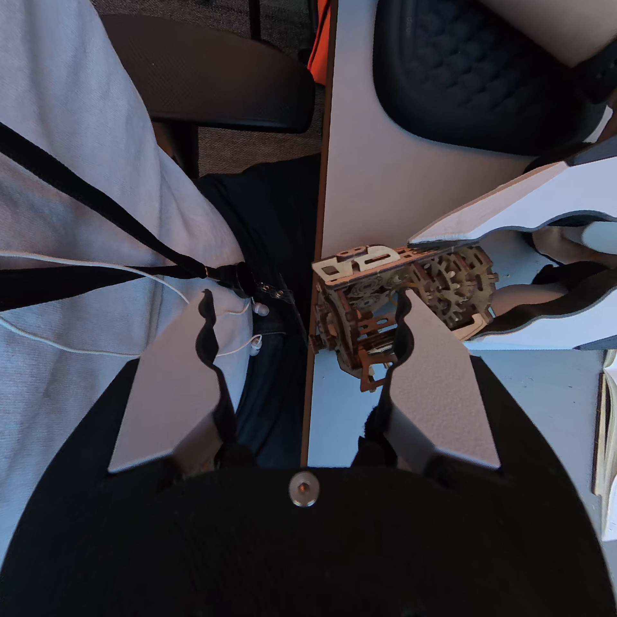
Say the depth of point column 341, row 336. roughly 5.2 inches
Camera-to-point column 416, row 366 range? roughly 3.2 inches
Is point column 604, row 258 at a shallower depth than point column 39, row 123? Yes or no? no
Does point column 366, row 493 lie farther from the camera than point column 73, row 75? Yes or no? no
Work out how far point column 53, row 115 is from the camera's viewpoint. roughly 4.2 inches
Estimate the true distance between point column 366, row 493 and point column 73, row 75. roughly 7.4 inches
